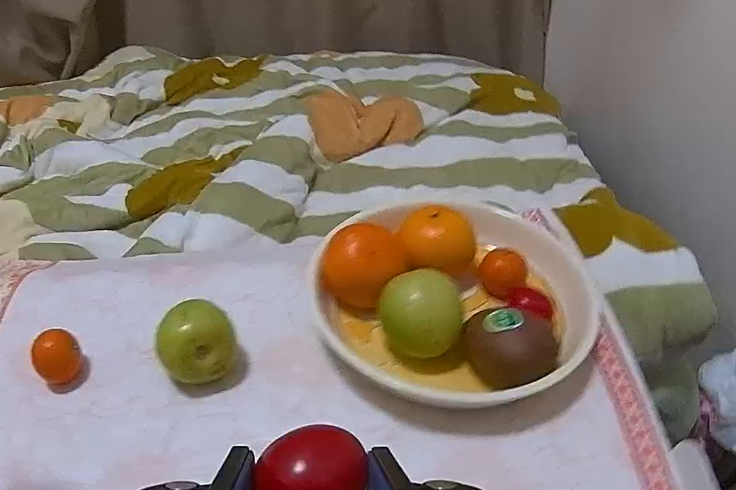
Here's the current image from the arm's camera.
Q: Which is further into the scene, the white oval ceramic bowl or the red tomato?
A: white oval ceramic bowl
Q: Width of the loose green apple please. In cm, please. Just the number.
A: 5.1
